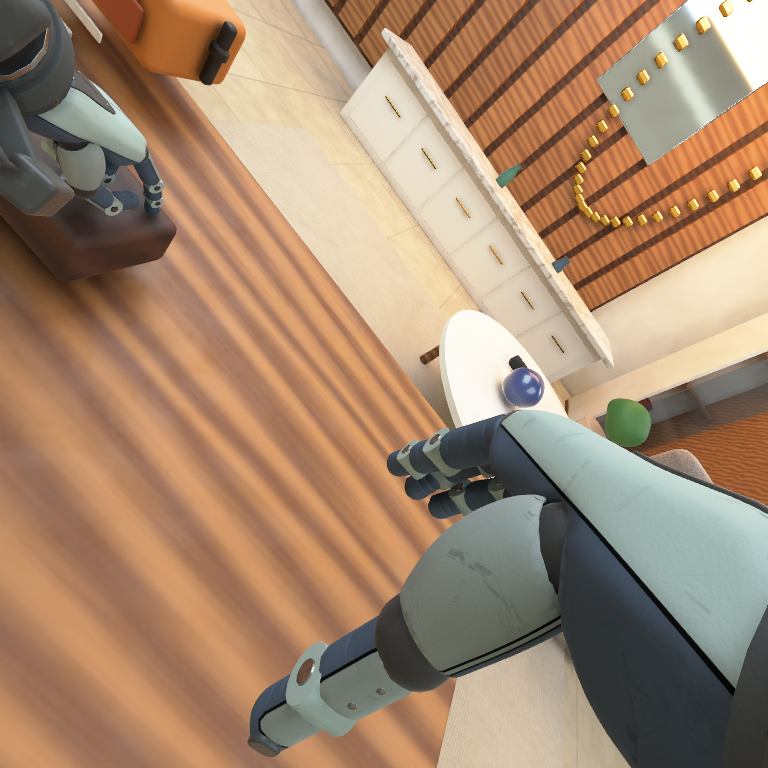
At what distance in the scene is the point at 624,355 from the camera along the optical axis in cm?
381.8

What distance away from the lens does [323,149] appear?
2.663m

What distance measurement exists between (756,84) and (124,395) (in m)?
4.012

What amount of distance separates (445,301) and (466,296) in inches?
17.58

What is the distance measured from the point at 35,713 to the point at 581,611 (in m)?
0.330

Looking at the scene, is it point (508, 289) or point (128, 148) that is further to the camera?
point (508, 289)

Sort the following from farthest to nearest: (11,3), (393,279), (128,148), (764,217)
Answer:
(764,217), (393,279), (128,148), (11,3)

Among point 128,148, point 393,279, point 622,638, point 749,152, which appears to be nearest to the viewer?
point 622,638

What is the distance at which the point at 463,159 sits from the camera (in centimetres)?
294.6

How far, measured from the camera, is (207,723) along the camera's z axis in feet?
0.938

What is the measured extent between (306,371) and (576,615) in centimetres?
47.2

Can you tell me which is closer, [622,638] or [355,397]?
[622,638]

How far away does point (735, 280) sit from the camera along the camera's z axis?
323.4 centimetres

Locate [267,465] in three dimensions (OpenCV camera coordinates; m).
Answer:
(-0.120, 0.084, 0.412)

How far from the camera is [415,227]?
3217 millimetres

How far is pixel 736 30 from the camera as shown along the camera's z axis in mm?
2542

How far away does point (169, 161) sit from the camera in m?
0.507

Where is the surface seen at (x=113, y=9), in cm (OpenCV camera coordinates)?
(-30.2, -41.8, 44.6)

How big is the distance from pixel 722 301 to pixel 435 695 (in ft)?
13.569

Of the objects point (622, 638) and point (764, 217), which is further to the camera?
point (764, 217)

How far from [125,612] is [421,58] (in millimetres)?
4120

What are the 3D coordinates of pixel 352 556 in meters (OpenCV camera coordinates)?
(-0.034, 0.188, 0.436)

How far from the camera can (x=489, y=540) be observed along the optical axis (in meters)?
0.075
